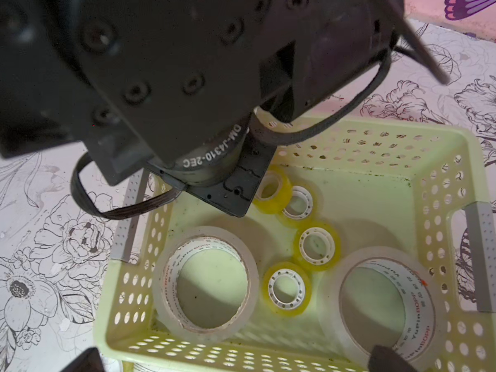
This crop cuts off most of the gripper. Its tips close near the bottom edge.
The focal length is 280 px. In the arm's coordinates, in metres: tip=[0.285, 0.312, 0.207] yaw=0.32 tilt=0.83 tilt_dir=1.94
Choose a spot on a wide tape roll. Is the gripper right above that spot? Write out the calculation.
Wide tape roll: pixel (204, 237)
Where the gripper would land: (247, 337)
Gap right in the image ≈ -0.040 m
Gap up in the image ≈ 0.084 m
Image right, in the arm's axes = (cos(yaw), sin(yaw)) = (cos(0.32), sin(0.32)) = (0.949, 0.315)
Image up, in the arm's axes = (-sin(yaw), cos(yaw)) = (-0.315, 0.949)
Move = gap right × image right + gap up × image up = -0.040 × (0.949, 0.315) + 0.084 × (-0.315, 0.949) = (-0.064, 0.067) m
New position = tip + move = (0.285, 0.312) + (-0.064, 0.067) = (0.221, 0.379) m
Length of the move = √((-0.064)² + 0.067²) = 0.093 m
Lined up (within 0.02 m)? 0.093 ≥ 0.02, so no
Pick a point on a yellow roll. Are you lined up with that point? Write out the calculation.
Yellow roll: pixel (284, 270)
Where the gripper would land: (247, 337)
Gap right in the image ≈ 0.038 m
Gap up in the image ≈ 0.060 m
Image right, in the arm's axes = (cos(yaw), sin(yaw)) = (cos(0.32), sin(0.32)) = (0.949, 0.315)
Image up, in the arm's axes = (-sin(yaw), cos(yaw)) = (-0.315, 0.949)
Move = gap right × image right + gap up × image up = 0.038 × (0.949, 0.315) + 0.060 × (-0.315, 0.949) = (0.017, 0.069) m
New position = tip + move = (0.285, 0.312) + (0.017, 0.069) = (0.302, 0.381) m
Length of the move = √(0.017² + 0.069²) = 0.071 m
Lined up (within 0.02 m)? 0.071 ≥ 0.02, so no
